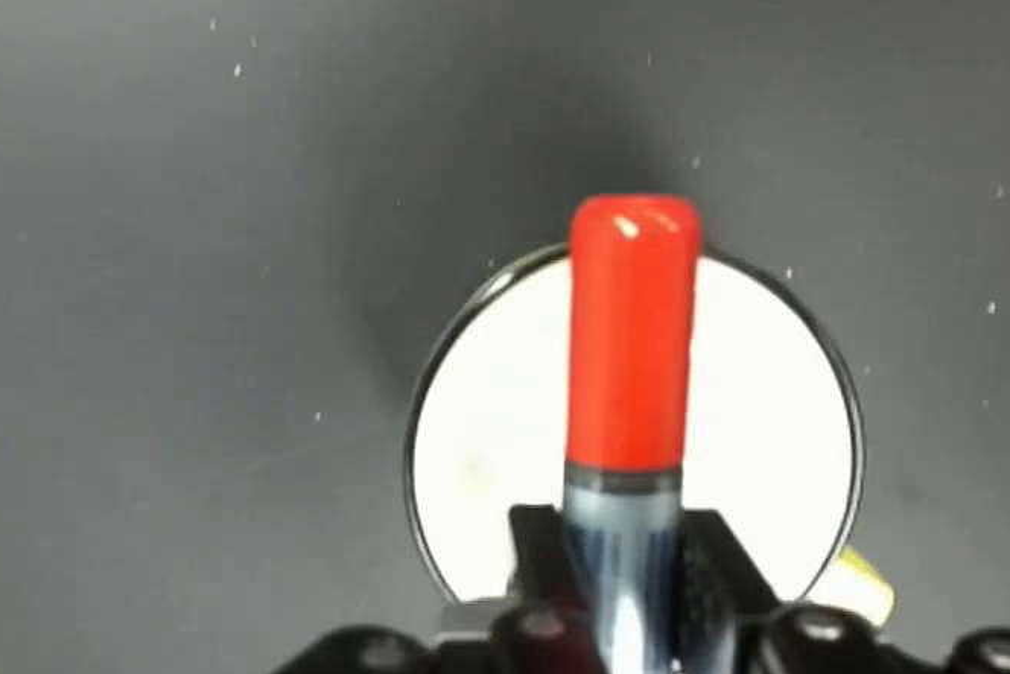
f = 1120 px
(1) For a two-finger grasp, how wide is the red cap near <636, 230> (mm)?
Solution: 16
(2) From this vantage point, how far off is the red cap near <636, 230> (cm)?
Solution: 15.2
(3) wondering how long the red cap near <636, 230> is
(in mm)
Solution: 38
